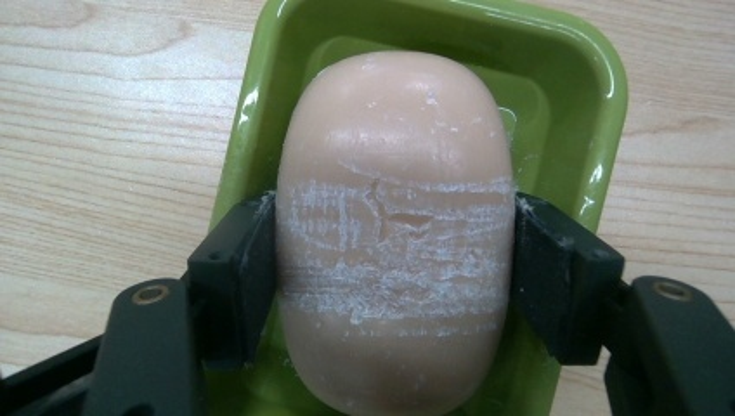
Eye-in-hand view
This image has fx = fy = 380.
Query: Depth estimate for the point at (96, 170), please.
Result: 12.9 cm
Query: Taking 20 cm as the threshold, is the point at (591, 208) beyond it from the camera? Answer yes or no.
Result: no
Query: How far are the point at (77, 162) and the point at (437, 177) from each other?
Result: 12.8 cm
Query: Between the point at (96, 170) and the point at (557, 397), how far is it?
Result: 17.6 cm
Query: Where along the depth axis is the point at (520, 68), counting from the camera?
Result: 11.1 cm
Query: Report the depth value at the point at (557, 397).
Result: 12.7 cm
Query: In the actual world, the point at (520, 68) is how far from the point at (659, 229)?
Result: 7.4 cm
